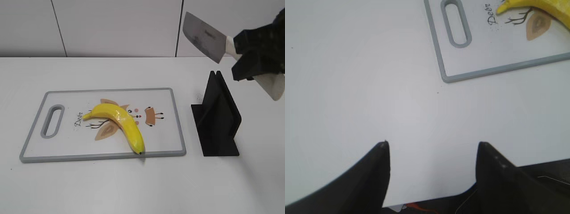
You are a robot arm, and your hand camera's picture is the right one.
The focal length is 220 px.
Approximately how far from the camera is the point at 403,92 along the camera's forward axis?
368 millimetres

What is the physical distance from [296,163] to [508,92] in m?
0.354

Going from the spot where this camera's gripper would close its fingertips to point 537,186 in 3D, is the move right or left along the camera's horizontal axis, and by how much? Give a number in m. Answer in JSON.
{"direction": "right", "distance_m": 0.036}

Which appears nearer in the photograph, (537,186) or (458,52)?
(537,186)

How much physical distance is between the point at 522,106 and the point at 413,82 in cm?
18.1

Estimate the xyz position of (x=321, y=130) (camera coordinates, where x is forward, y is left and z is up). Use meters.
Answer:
(0.355, 0.173, -0.048)

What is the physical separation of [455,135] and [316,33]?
1.035 ft

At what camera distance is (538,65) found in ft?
1.219

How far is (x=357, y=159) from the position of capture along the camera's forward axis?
0.340 metres

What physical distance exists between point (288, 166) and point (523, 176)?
36.8 cm

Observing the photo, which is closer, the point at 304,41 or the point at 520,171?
the point at 520,171

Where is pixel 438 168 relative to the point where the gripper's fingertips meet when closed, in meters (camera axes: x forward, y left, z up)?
(0.209, -0.012, -0.069)

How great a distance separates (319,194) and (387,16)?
0.394 meters

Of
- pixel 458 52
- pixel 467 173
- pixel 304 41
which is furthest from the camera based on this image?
pixel 304 41

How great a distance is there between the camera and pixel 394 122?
354mm

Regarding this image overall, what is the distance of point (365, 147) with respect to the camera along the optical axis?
0.344 metres

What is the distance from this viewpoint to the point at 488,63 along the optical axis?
14.55 inches

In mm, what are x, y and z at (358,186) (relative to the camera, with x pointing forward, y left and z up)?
(76, 24, -30)

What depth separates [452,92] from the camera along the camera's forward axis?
36.4 centimetres

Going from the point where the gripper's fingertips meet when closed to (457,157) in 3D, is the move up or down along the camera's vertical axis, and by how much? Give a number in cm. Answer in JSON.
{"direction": "down", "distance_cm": 5.4}

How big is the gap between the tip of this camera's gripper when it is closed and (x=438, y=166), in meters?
0.221

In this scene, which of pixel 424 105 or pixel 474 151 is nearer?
pixel 474 151

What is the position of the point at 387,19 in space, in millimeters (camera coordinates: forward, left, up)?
(411, 76, 151)

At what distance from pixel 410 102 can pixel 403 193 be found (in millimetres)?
140

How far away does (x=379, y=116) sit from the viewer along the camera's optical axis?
358mm

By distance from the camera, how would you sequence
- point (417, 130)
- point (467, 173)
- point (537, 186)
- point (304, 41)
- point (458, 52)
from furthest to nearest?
point (304, 41) → point (458, 52) → point (417, 130) → point (467, 173) → point (537, 186)

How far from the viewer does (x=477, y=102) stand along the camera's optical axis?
1.171ft
